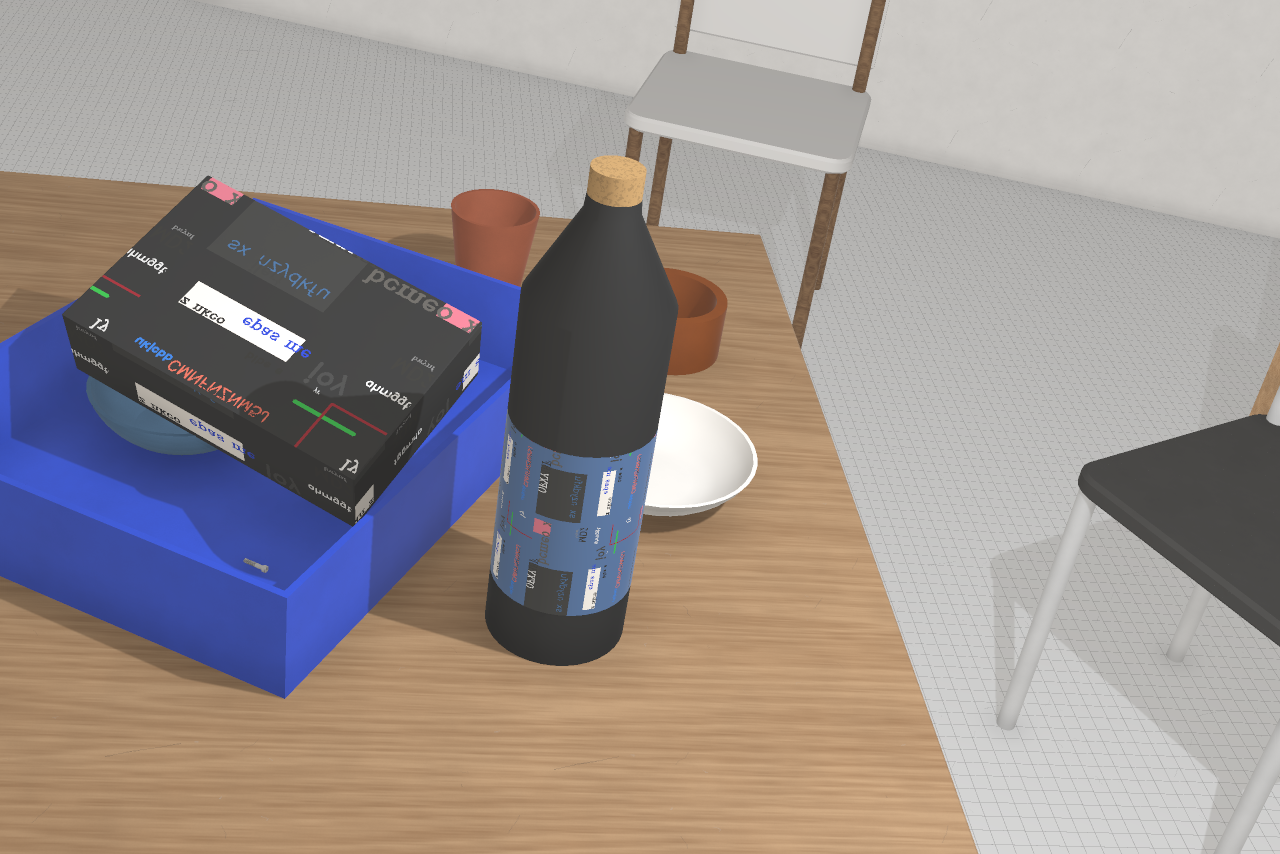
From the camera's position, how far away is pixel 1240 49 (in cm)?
386.1

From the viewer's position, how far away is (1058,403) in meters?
3.190

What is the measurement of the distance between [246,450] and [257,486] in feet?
0.182

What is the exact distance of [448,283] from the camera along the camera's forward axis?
121.8 centimetres

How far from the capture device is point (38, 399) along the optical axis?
1.083 meters

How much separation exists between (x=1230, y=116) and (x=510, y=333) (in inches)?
127.45

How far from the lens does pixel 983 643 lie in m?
2.506

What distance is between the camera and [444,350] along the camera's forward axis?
1030mm

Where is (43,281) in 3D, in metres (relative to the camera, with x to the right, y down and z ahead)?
(-0.476, -0.116, 1.253)

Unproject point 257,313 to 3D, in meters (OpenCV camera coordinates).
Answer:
(-0.250, -0.074, 1.027)

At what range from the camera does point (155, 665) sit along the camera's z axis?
91.1cm

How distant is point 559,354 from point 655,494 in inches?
11.51

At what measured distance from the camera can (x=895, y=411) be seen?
120.99 inches

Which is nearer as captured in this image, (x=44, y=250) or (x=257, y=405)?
(x=257, y=405)

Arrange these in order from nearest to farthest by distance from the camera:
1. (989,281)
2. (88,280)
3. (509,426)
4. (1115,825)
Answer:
(509,426) < (88,280) < (1115,825) < (989,281)

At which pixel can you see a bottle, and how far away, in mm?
[581, 428], 864 mm

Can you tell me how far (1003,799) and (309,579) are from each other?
1573 millimetres

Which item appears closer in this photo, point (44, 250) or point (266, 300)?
point (266, 300)

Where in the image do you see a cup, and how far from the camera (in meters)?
[492, 242], 1.273 meters
